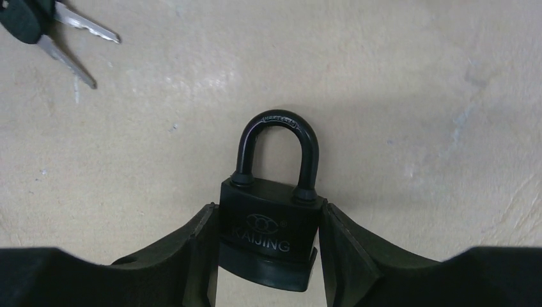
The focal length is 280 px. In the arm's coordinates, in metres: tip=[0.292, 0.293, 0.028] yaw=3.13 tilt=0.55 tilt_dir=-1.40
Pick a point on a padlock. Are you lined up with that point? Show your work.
Padlock: pixel (270, 210)
Spot straight below the gripper: (272, 206)
Gap right in the picture: about 0.001 m
Gap up in the picture: about 0.005 m
Picture right, in the arm's axes = (cos(yaw), sin(yaw)) = (cos(3.13), sin(3.13)) = (-1.000, 0.012)
Picture up, in the arm's axes = (-sin(yaw), cos(yaw)) = (-0.012, -1.000)
Move = gap right * picture right + gap up * picture up = 0.001 * (-1.000, 0.012) + 0.005 * (-0.012, -1.000) = (-0.001, -0.005) m
Goal = tip + move = (0.292, 0.293) + (-0.001, -0.005) = (0.291, 0.288) m
Length of the move = sqrt((-0.001)^2 + (-0.005)^2) = 0.005 m
Lined up (within 0.02 m)? 0.005 < 0.02, so yes
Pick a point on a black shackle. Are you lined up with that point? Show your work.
Black shackle: pixel (285, 118)
Spot straight below the gripper: (272, 206)
Gap right in the picture: about 0.006 m
Gap up in the picture: about 0.046 m
Picture right, in the arm's axes = (cos(yaw), sin(yaw)) = (cos(3.13), sin(3.13)) = (-1.000, 0.012)
Picture up, in the arm's axes = (-sin(yaw), cos(yaw)) = (-0.012, -1.000)
Move = gap right * picture right + gap up * picture up = 0.006 * (-1.000, 0.012) + 0.046 * (-0.012, -1.000) = (-0.007, -0.046) m
Goal = tip + move = (0.292, 0.293) + (-0.007, -0.046) = (0.285, 0.247) m
Length of the move = sqrt((-0.007)^2 + (-0.046)^2) = 0.047 m
Lined up (within 0.02 m)? 0.047 >= 0.02, so no
